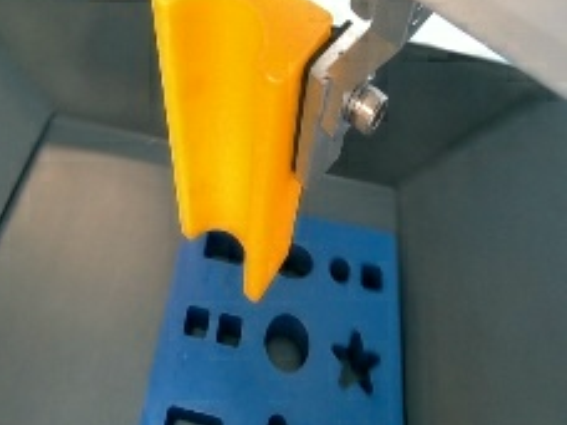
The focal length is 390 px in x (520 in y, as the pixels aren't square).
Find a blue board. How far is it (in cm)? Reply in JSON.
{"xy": [297, 391], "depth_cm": 35.2}
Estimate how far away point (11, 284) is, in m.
0.45
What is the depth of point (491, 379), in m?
0.34
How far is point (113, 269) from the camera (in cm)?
45.7
